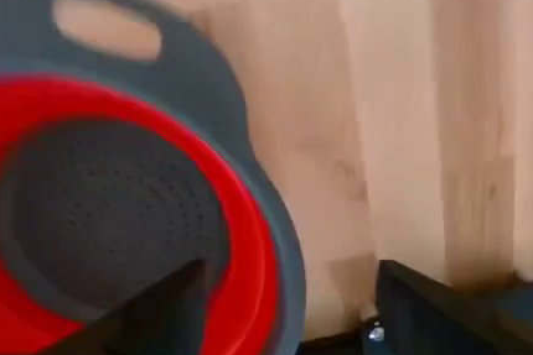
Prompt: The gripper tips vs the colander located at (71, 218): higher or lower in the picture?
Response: lower

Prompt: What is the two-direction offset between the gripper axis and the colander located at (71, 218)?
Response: 0.106m to the left / 0.022m down

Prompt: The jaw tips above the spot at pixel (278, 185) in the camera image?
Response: no

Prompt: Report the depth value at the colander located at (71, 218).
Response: 0.208m

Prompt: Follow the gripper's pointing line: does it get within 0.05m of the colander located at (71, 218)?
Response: no

